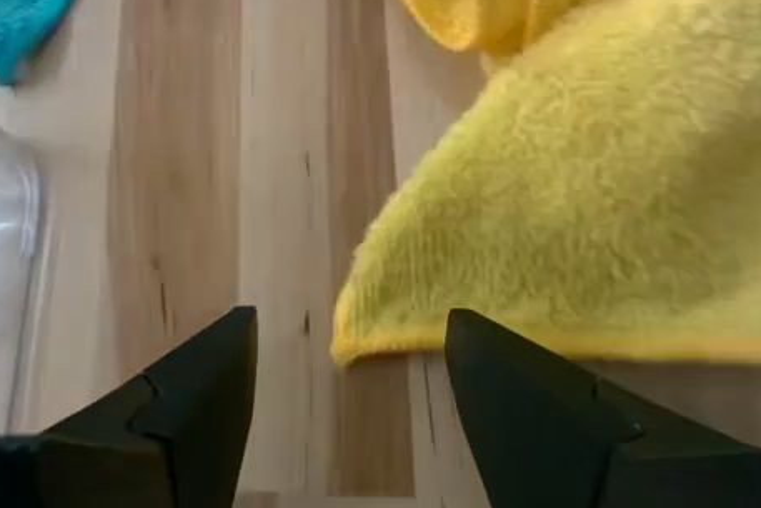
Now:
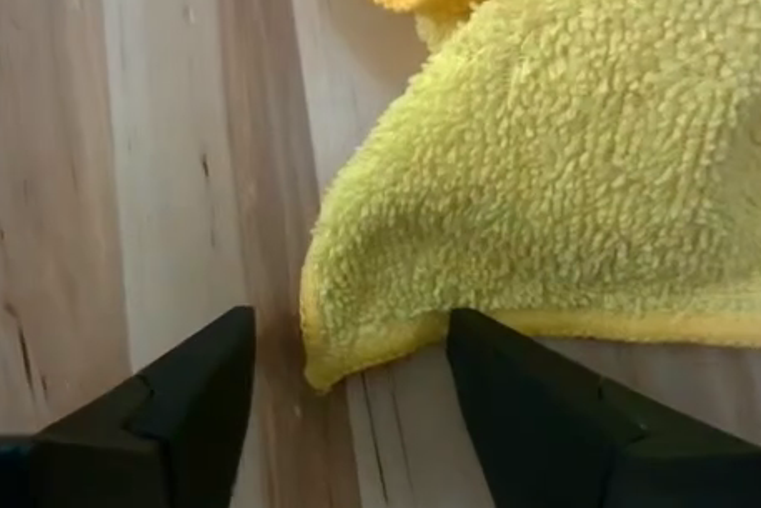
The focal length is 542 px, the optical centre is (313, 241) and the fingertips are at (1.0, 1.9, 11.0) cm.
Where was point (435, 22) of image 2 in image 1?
[493, 60]
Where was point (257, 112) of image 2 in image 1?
[351, 123]
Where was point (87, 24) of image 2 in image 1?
[228, 54]
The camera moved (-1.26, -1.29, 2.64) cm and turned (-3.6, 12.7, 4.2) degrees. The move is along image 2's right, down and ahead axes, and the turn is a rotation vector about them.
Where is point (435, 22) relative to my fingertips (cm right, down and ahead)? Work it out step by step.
In image 1: (493, 60)
Lens distortion: small
Without the rotation = (493, 60) rotated by (3.6, -12.7, -4.2) degrees = (355, 22)
Disparity in x = 355 - 435 = -80 px
Pixels from centre = 355 - 313 = 42 px
Depth = (focal length * move right - pixels from centre * move ahead) / disparity = (542 * (-1.26) - 42 * 2.64) / (-80) = (-682.92 - 110.88) / (-80) = -793.8 / (-80) = 9.9 cm
Right of the camera = (x - centre x) * depth / focal length = (435 - 313) * 9.9 / 542 = 2.2 cm
Down from the camera = (y - centre y) * depth / focal length = (22 - 241) * 9.9 / 542 = -4.0 cm
From the fingertips = (right, down, depth) - fingertips = (2.2, -4.0, 9.9) - (1.0, 1.9, 11.0) = (1.2, -5.9, -1.1) cm
Would closing now pinch that exact spot? no
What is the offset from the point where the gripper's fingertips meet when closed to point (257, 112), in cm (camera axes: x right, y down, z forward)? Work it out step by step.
In image 1: (351, 123)
Lens distortion: small
Without the rotation = (351, 123) rotated by (3.6, -12.7, -4.2) degrees = (220, 87)
Disparity in x = 220 - 257 = -37 px
Pixels from centre = 220 - 313 = -93 px
Depth = (focal length * move right - pixels from centre * move ahead) / disparity = (542 * (-1.26) - (-93) * 2.64) / (-37) = (-682.92 - (-245.52)) / (-37) = -437.4 / (-37) = 11.8 cm
Right of the camera = (x - centre x) * depth / focal length = (257 - 313) * 11.8 / 542 = -1.2 cm
Down from the camera = (y - centre y) * depth / focal length = (112 - 241) * 11.8 / 542 = -2.8 cm
From the fingertips = (right, down, depth) - fingertips = (-1.2, -2.8, 11.8) - (1.0, 1.9, 11.0) = (-2.2, -4.7, 0.8) cm
Would closing now pinch that exact spot? no
